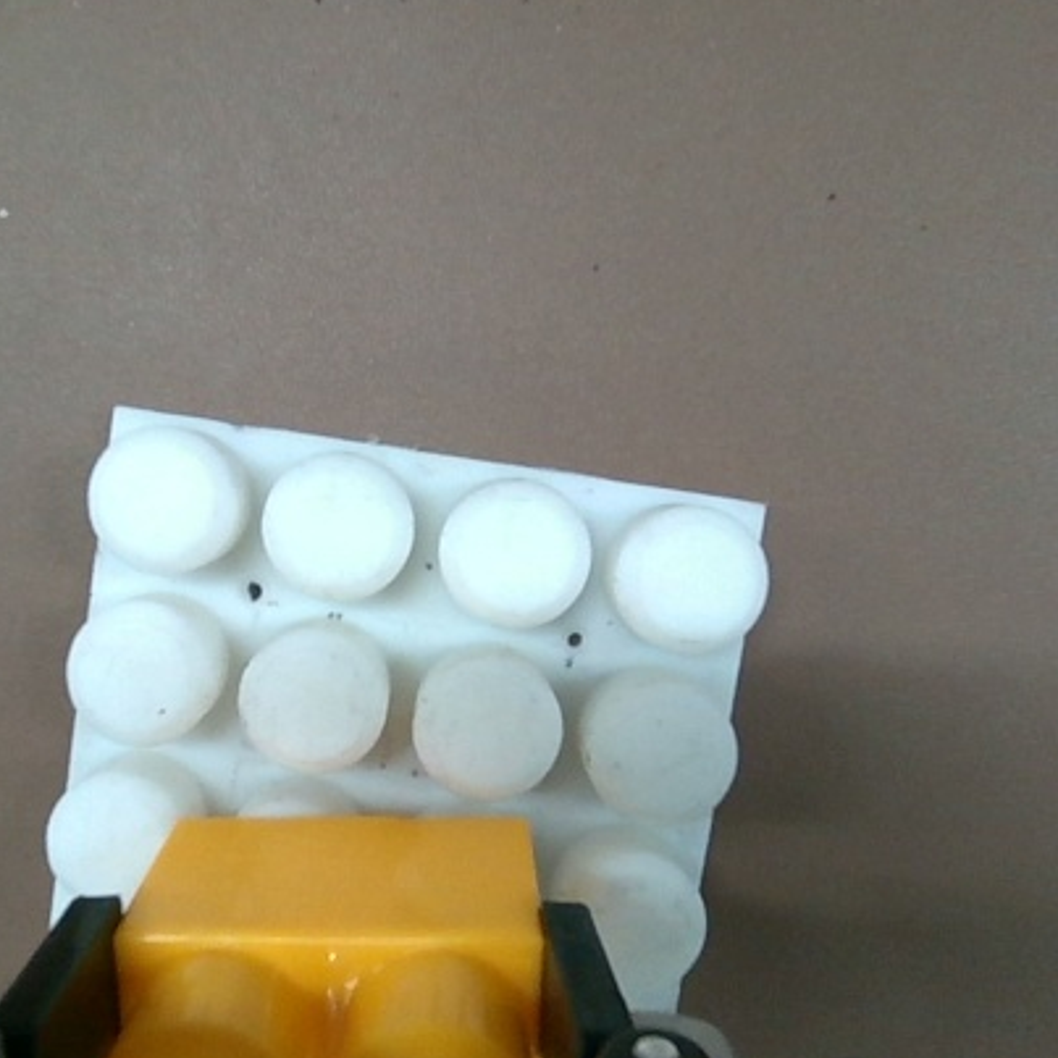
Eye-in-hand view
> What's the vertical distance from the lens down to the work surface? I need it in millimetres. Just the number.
202
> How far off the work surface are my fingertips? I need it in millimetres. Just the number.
44
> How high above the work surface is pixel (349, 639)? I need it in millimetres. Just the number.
18
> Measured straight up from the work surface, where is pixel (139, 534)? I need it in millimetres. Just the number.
21
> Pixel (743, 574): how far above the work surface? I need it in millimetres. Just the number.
22
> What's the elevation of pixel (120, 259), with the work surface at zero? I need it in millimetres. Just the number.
0
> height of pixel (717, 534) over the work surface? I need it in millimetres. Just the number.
21
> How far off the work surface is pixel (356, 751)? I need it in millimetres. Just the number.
22
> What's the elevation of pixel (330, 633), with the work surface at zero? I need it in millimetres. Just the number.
18
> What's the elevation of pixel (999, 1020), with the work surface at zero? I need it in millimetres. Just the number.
0
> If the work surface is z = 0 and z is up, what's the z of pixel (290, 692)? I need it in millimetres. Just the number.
21
